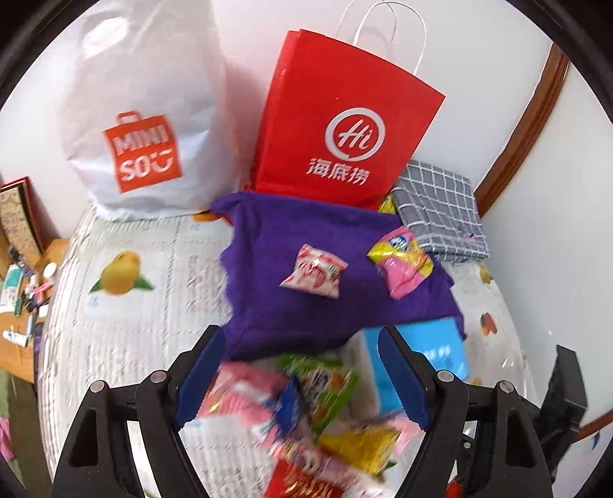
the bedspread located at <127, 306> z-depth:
8.1 inches
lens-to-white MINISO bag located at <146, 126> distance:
6.8 inches
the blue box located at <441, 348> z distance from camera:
8.9 inches
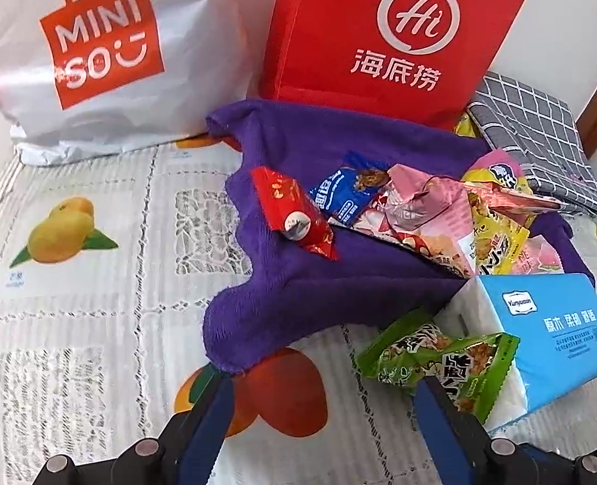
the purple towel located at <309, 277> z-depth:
7.0 inches
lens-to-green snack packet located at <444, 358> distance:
5.6 inches
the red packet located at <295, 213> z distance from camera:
7.6 inches
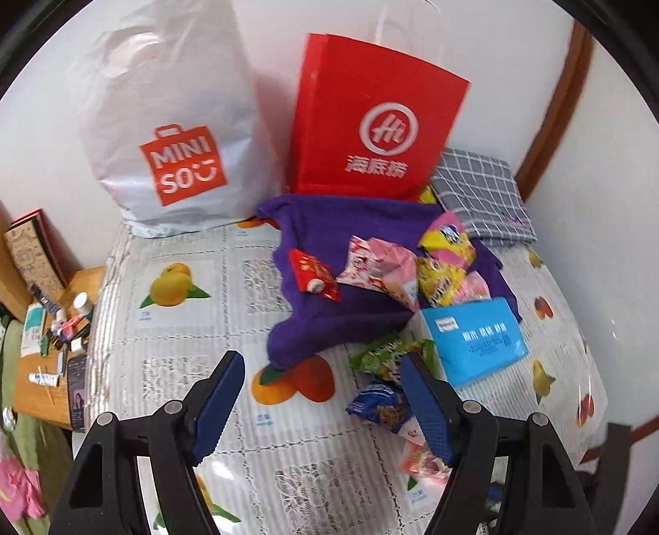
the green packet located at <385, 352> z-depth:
9.3 inches
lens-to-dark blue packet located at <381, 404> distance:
8.0 inches
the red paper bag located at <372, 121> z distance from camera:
12.0 inches
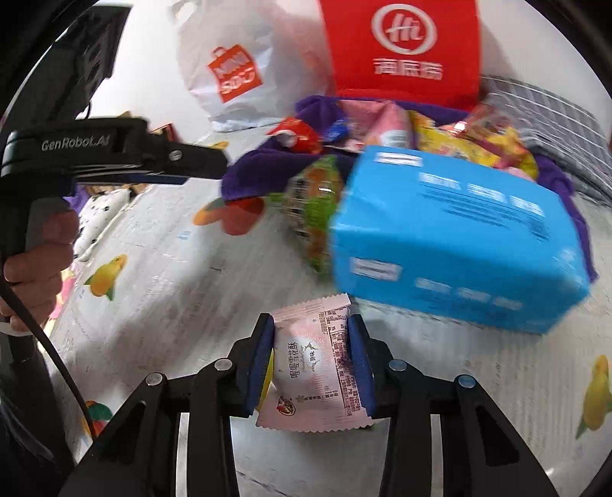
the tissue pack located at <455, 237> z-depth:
3.4 inches
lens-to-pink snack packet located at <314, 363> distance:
3.8 inches
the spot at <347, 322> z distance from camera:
4.4 inches
